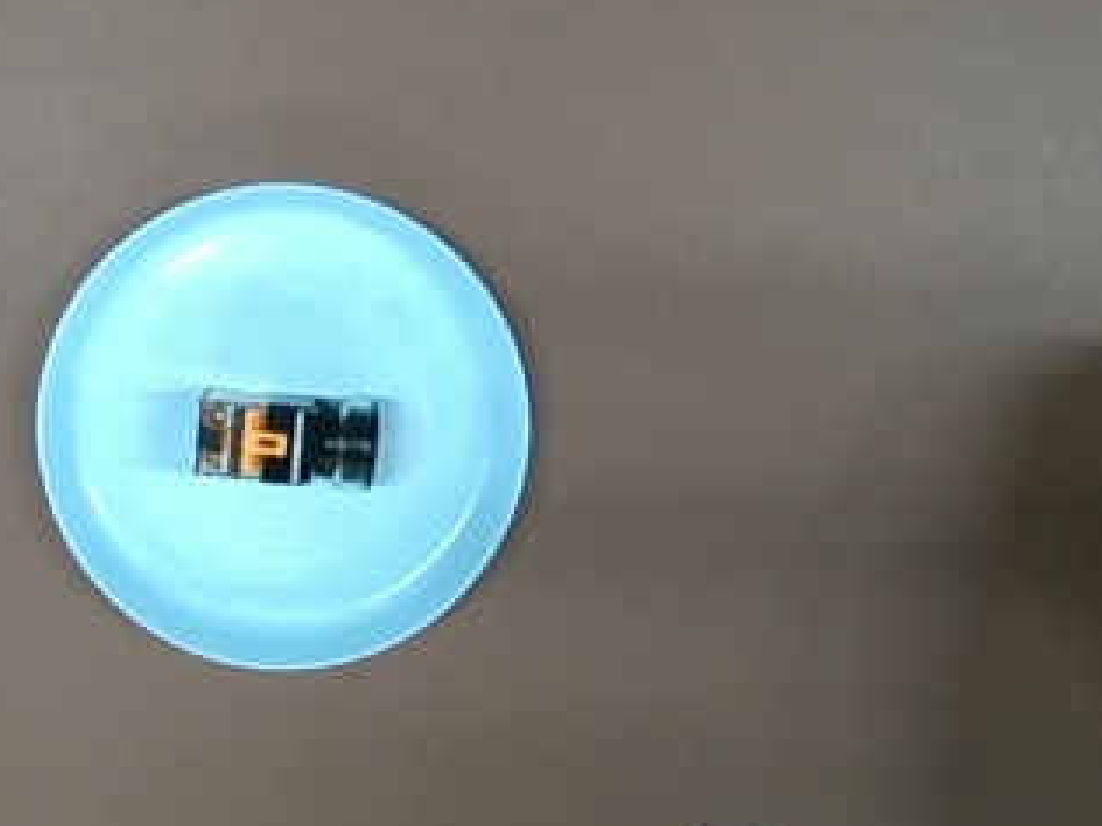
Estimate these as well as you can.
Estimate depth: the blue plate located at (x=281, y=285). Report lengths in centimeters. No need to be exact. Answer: The camera is 52 cm from the blue plate located at (x=281, y=285).
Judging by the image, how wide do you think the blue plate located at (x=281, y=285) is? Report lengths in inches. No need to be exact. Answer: Best guess: 7 in.
